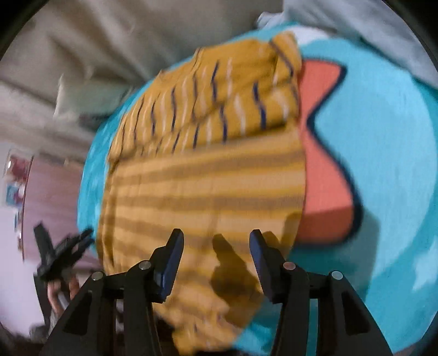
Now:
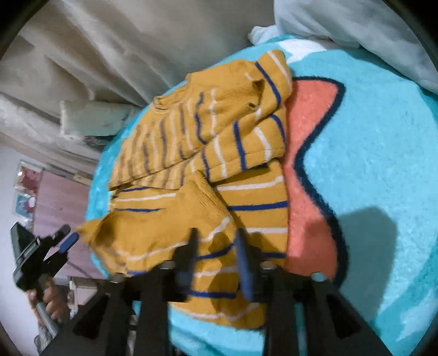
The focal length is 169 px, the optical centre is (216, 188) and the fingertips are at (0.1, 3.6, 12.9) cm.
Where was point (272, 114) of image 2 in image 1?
[286, 82]
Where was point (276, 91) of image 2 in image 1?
[289, 64]
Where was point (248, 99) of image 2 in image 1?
[264, 68]
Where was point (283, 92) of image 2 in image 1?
[295, 66]
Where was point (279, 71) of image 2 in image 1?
[291, 49]
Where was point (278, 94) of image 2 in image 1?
[291, 67]
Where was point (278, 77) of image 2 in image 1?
[291, 53]
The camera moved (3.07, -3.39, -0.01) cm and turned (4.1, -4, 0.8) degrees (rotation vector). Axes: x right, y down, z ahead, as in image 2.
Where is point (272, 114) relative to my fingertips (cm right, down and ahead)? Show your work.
Same point in image 1: (286, 82)
Lens distortion: too large to triangulate
Depth by eye ≈ 15.0 cm
Right of the camera ≈ 5.5 cm
Down from the camera ≈ -7.3 cm
Offset = (right, down, depth) - fingertips = (5.5, -7.3, 15.0) - (0.1, 3.6, 12.9) = (5.4, -10.9, 2.1) cm
Between the fingers? no
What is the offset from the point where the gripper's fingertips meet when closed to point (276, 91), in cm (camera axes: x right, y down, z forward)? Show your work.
Same point in image 1: (289, 64)
Lens distortion: too large to triangulate
Depth by eye ≈ 14.5 cm
Right of the camera ≈ 6.2 cm
Down from the camera ≈ -10.0 cm
Offset = (right, down, depth) - fingertips = (6.2, -10.0, 14.5) - (0.1, 3.6, 12.9) = (6.1, -13.6, 1.6) cm
Between the fingers? no
